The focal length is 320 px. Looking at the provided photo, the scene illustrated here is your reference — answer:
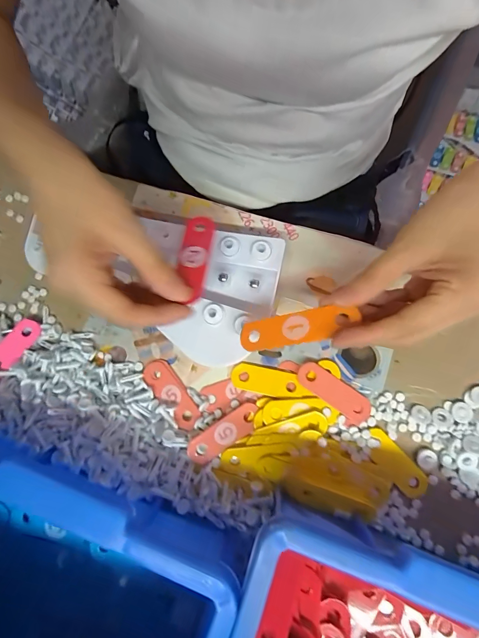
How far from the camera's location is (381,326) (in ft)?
0.632

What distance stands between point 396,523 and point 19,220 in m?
0.450

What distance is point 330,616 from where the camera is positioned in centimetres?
22.5

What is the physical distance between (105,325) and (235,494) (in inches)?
7.53

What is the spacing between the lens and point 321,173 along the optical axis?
33.5cm

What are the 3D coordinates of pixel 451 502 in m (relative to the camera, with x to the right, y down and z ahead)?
(0.172, 0.150, 0.263)

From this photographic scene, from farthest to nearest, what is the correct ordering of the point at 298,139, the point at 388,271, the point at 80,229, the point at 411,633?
the point at 298,139
the point at 411,633
the point at 388,271
the point at 80,229

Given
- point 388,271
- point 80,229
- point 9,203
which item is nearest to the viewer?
point 80,229

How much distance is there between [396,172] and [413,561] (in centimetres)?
61.1

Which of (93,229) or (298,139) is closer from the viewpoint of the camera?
(93,229)

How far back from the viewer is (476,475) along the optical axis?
0.261m

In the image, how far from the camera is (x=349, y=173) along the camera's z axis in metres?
0.353

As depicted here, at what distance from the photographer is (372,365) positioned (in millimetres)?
282

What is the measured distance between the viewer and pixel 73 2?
0.778 meters

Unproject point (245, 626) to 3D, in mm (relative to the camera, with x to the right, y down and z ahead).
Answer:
(3, 166, 173)

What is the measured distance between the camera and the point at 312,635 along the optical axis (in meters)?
0.217

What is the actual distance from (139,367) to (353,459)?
0.201 meters

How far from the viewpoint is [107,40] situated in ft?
2.710

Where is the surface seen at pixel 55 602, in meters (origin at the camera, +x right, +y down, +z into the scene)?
(-0.149, 0.229, 0.260)

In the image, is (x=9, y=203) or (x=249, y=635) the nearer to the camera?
(x=249, y=635)

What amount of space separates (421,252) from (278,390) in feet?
0.508

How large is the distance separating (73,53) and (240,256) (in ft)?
2.917

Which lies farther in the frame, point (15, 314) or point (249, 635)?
point (15, 314)
